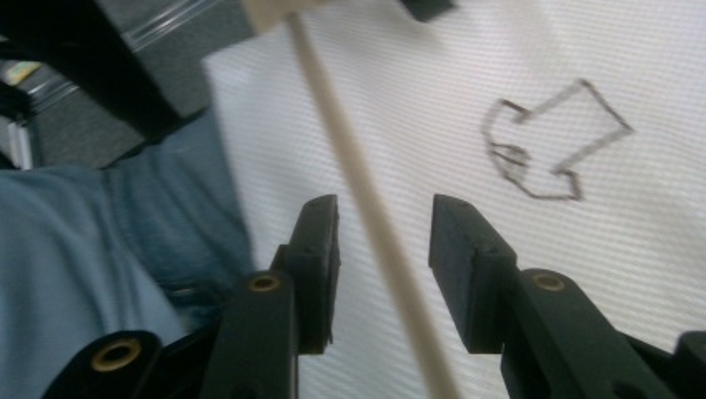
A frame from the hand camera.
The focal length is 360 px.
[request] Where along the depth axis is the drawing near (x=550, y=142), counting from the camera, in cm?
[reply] 18.0
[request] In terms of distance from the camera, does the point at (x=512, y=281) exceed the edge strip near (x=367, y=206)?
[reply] Nope
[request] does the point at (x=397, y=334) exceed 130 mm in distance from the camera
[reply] Yep
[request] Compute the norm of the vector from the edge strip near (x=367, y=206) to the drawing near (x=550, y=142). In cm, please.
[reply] 9.8
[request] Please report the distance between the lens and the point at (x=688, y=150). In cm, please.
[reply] 16.4
